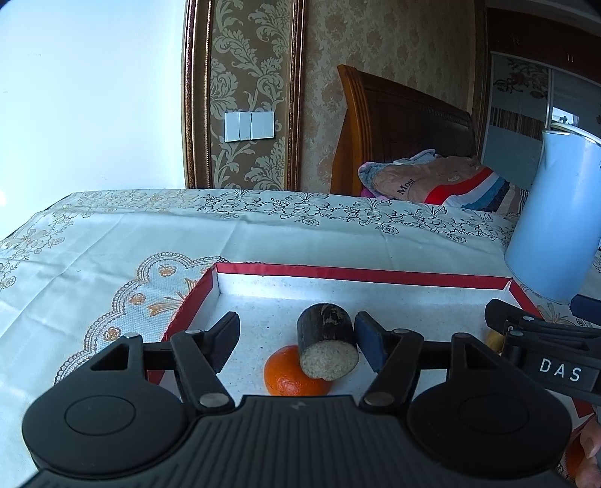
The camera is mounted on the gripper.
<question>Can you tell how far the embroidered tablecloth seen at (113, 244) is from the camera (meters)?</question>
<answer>0.335 m.</answer>
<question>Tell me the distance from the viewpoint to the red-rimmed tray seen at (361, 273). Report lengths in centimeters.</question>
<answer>25.3 cm.</answer>
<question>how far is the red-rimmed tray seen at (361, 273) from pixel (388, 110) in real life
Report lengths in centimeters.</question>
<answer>116.0 cm.</answer>
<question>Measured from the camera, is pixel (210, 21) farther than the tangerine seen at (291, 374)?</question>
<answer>Yes.</answer>
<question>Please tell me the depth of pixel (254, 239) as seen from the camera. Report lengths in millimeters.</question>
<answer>363 mm.</answer>
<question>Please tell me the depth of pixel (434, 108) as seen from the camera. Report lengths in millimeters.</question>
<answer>1465 mm.</answer>
